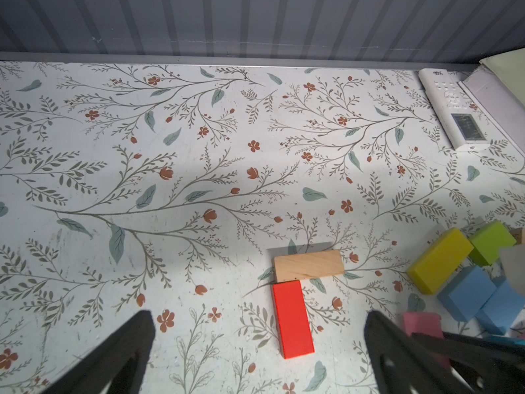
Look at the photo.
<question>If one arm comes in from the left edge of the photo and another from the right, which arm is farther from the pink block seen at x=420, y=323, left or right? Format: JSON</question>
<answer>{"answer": "left"}</answer>
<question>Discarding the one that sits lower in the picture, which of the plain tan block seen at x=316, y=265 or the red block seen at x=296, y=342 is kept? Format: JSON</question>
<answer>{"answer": "the plain tan block"}</answer>
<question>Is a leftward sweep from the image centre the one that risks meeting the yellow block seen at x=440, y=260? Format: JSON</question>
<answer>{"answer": "no"}</answer>
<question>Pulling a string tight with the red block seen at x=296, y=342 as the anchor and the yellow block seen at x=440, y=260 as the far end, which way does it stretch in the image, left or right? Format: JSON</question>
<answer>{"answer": "right"}</answer>
